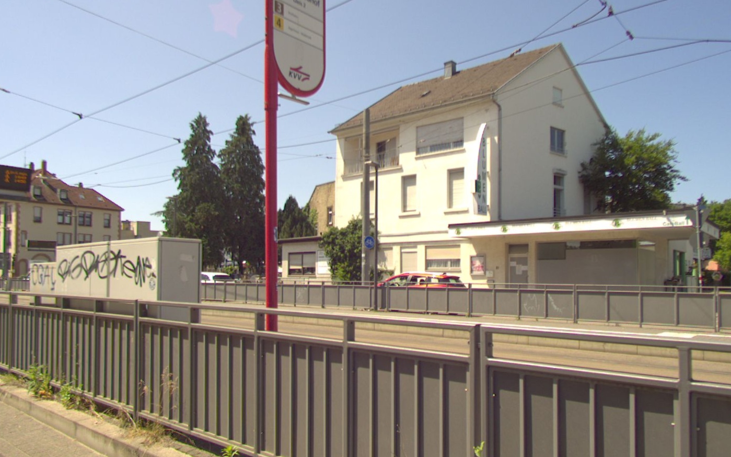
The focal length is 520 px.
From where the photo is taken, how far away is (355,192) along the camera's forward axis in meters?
32.0

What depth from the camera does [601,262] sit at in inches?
900

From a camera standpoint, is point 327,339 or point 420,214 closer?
point 327,339

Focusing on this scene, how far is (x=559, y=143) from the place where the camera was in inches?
1306

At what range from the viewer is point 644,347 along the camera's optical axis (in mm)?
9281

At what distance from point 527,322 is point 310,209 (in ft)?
178

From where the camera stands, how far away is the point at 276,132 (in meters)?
3.34

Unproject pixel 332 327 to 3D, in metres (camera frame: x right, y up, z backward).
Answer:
(-0.91, -2.59, -13.97)

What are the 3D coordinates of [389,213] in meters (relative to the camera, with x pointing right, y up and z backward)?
(1.37, 0.82, -30.12)

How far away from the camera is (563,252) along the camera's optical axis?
78.5 ft

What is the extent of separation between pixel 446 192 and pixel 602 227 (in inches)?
352

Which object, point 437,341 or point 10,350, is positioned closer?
point 10,350

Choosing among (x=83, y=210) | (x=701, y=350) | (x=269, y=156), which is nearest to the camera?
(x=269, y=156)

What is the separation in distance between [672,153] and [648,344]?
2482 centimetres

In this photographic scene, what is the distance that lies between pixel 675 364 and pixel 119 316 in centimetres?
840

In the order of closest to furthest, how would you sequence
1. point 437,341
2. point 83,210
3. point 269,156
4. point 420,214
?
point 269,156
point 437,341
point 420,214
point 83,210

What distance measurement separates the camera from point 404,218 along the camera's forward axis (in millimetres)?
29458

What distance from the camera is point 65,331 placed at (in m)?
4.69

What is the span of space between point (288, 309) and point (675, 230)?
639 inches

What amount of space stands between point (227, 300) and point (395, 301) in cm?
1320

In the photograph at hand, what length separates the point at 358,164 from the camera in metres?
33.5

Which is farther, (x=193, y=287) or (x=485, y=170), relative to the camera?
(x=485, y=170)

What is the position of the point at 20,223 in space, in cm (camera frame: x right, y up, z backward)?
(-4729, 69, -7038)
